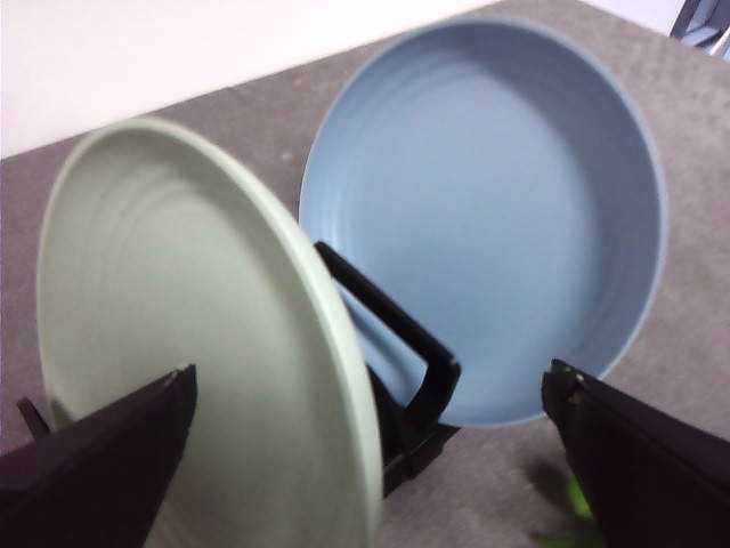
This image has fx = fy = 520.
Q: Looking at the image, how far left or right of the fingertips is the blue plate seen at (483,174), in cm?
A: 5.8 cm to the right.
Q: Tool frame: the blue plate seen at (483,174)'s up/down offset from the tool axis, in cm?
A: 2.6 cm up.
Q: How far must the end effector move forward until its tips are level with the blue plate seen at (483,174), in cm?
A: Roughly 16.1 cm.
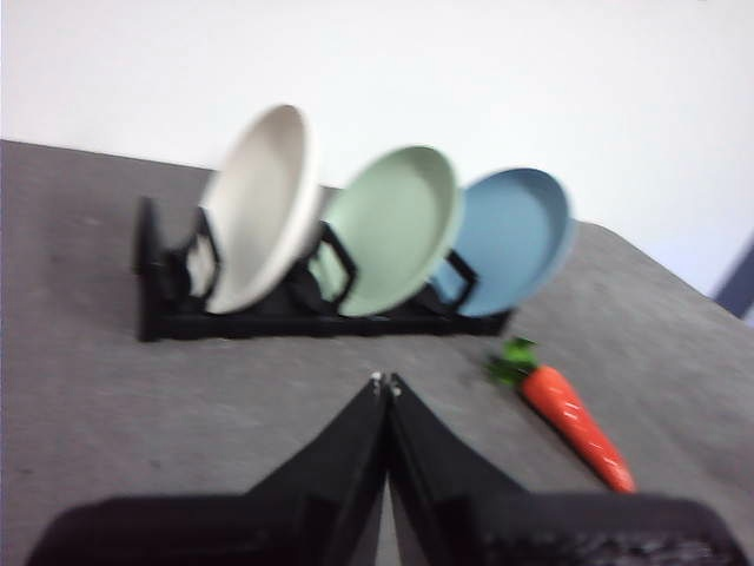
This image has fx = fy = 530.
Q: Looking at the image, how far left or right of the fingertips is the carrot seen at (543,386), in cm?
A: 15.7 cm to the right.
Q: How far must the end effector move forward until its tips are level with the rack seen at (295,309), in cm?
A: Roughly 38.8 cm.
